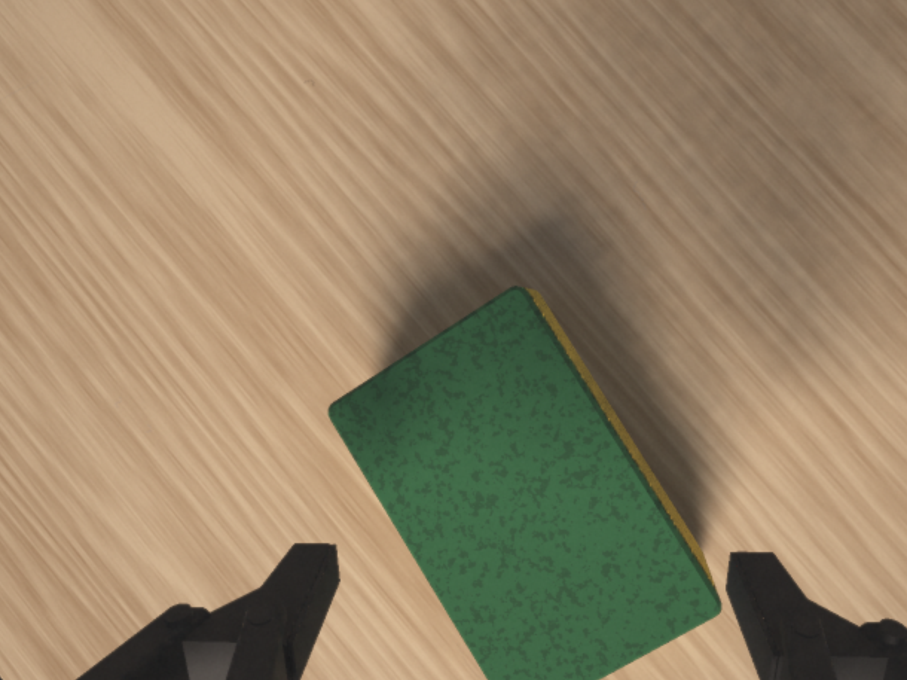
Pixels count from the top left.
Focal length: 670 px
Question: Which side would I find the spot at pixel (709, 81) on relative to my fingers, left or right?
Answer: right

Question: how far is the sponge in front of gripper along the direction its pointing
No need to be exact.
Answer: 2 cm

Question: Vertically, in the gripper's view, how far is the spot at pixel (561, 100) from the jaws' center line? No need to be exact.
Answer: up by 9 cm

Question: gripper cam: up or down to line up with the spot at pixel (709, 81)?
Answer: up

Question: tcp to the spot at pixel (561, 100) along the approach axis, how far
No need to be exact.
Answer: 8 cm

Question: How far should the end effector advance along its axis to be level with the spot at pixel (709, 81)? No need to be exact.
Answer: 8 cm

